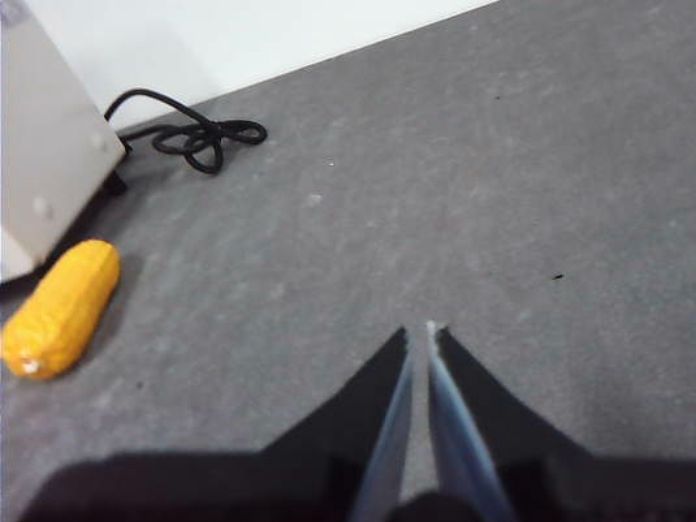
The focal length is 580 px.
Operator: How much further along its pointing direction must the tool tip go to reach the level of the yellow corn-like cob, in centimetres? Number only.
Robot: 19.7
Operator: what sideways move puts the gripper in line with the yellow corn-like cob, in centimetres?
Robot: 23.1 to the left
